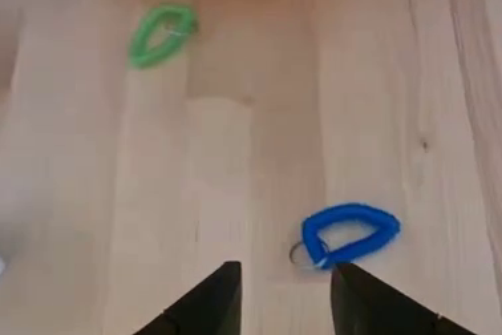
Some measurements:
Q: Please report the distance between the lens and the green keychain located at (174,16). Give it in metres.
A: 0.327 metres
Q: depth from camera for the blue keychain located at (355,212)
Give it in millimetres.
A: 255 millimetres
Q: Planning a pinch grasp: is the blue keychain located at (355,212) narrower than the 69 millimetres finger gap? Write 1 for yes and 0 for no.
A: 1
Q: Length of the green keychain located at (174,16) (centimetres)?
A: 6.1 centimetres
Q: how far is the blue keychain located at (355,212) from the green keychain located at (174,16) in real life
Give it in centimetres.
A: 20.4 centimetres
